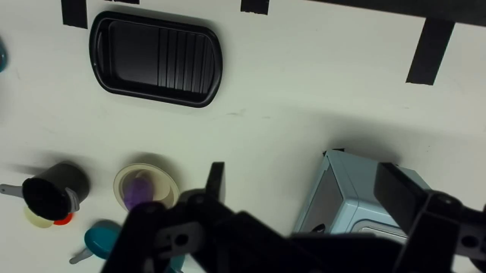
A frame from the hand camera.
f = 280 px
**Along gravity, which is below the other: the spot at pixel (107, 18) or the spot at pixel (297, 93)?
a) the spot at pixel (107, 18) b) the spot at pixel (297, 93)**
b)

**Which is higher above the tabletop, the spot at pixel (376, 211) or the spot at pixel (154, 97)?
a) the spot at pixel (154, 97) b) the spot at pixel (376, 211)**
b)

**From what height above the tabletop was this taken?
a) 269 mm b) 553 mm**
b)

